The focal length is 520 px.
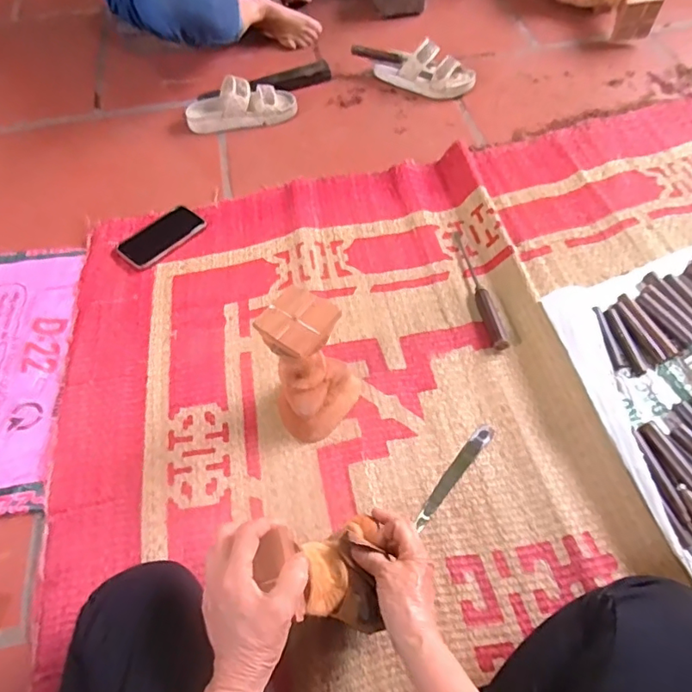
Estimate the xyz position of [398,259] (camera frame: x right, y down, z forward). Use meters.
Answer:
(0.088, -0.144, 0.870)

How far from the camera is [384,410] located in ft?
2.389

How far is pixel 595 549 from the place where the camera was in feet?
1.998

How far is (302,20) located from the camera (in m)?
1.212

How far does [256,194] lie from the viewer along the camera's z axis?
0.966 m

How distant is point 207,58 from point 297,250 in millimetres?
634

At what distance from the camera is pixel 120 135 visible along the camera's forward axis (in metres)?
1.071

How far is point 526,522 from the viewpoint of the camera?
0.639 meters

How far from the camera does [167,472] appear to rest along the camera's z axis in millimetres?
686

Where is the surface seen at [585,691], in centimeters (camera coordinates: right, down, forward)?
(20.2, 29.1, 43.8)

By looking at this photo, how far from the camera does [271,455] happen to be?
700 millimetres

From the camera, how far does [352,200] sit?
0.945 meters

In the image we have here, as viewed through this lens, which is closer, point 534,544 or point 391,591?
point 391,591

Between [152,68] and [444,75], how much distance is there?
2.125 feet

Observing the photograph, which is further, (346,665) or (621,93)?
(621,93)

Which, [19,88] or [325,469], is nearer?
[325,469]

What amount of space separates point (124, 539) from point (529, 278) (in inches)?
26.84

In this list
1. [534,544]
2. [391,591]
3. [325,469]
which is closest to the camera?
[391,591]

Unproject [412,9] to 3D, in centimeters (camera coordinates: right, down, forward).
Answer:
(15.9, -80.3, 125.2)

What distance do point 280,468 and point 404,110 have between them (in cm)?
78.6

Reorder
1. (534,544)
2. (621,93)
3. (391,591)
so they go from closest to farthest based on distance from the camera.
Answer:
(391,591), (534,544), (621,93)

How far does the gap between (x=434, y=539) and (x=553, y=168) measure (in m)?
0.701

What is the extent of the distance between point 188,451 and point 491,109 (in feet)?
2.889
